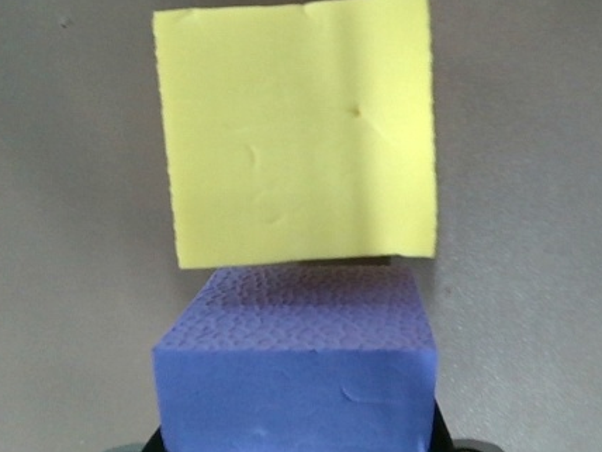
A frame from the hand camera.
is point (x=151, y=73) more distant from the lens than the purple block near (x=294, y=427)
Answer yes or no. Yes.
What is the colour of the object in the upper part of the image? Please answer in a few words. Pale yellow
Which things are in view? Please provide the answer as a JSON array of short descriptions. ["yellow square foam-like piece", "blue-purple foam-like block", "grey surface"]
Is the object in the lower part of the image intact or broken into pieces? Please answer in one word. Intact
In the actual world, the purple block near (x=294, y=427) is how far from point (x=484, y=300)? 95 millimeters.
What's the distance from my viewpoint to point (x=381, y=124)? 114 millimeters.
